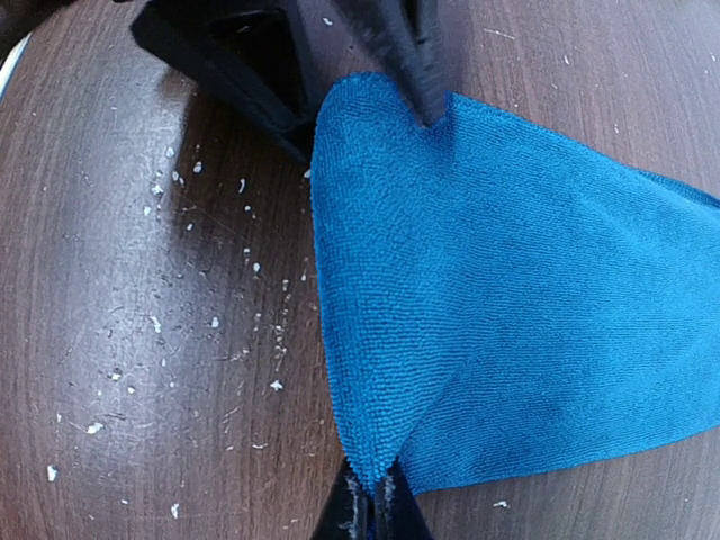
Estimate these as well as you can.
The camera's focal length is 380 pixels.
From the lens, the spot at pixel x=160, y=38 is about 90mm away.
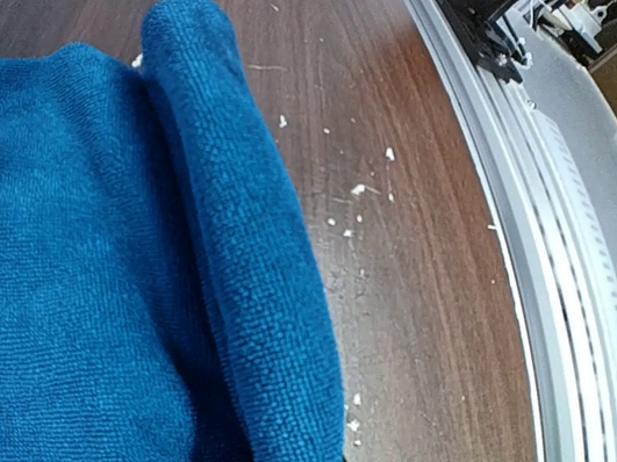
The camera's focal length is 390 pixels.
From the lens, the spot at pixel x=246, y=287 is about 73mm away.
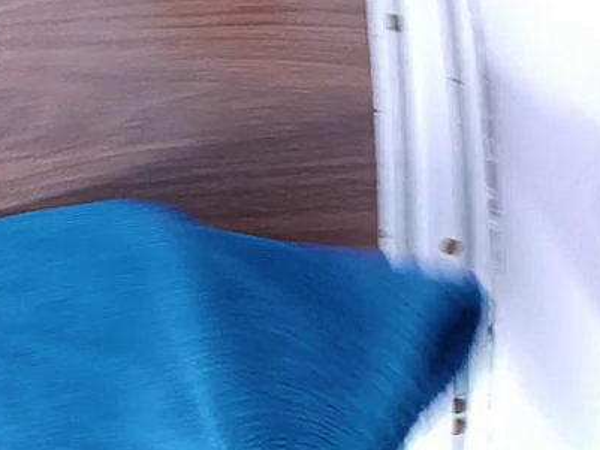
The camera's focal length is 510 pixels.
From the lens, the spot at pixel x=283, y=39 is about 227mm away.
